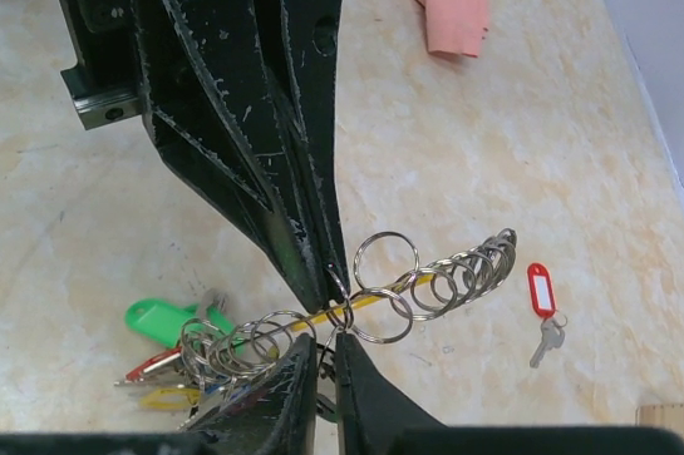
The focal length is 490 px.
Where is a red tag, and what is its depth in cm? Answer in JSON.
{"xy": [540, 286], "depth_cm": 41.3}
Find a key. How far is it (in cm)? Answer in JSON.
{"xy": [551, 330], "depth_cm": 40.7}
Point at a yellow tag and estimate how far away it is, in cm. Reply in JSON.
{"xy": [163, 399], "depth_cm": 25.8}
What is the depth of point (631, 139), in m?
0.567
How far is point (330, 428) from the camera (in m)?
0.295
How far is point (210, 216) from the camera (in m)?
0.302
